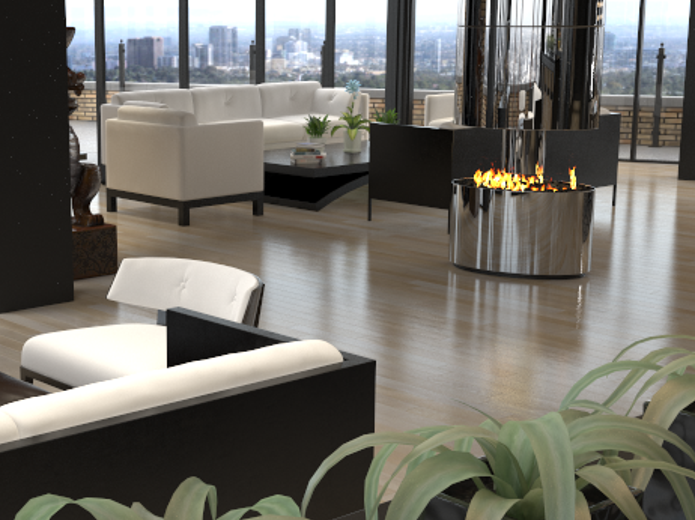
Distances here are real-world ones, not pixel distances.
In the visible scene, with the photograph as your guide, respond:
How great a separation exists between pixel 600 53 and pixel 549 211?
95 cm

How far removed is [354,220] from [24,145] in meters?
3.75

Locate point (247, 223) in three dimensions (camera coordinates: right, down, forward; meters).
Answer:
(-0.76, -0.28, 10.08)

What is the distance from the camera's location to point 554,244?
8081mm

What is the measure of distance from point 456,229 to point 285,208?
8.96 feet

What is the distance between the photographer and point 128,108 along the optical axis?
1032 centimetres

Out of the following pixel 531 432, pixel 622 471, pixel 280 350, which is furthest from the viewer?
pixel 280 350

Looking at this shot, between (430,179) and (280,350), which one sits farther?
(430,179)

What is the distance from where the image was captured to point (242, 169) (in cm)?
1024

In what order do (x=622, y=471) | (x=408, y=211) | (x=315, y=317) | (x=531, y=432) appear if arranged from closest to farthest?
(x=531, y=432), (x=622, y=471), (x=315, y=317), (x=408, y=211)

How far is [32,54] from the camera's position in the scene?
695 cm

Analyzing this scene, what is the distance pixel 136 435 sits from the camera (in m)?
2.87

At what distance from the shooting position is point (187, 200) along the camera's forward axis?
989 cm

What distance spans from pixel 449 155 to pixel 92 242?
9.39 feet

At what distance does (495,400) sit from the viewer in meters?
5.66

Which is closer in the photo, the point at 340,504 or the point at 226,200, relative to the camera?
the point at 340,504

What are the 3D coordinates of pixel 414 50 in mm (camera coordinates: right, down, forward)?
(718, -2305, 14892)

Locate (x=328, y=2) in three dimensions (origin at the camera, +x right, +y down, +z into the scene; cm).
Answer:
(-21, -270, 1406)

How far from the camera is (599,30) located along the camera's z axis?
7936 mm

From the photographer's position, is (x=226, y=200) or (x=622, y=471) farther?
(x=226, y=200)

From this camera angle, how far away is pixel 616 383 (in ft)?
19.5

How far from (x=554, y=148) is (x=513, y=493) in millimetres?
9425

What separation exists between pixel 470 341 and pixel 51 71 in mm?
2636
